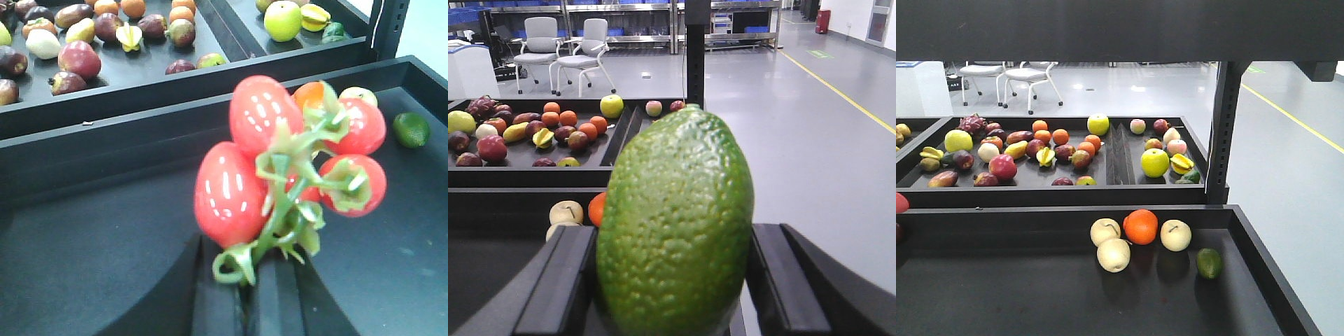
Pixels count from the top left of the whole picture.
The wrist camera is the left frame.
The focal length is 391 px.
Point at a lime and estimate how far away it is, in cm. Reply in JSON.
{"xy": [411, 128], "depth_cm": 78.0}
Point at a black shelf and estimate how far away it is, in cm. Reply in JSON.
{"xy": [444, 245], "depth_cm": 64.5}
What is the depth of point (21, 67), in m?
1.059
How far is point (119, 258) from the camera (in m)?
0.659
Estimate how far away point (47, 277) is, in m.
0.637
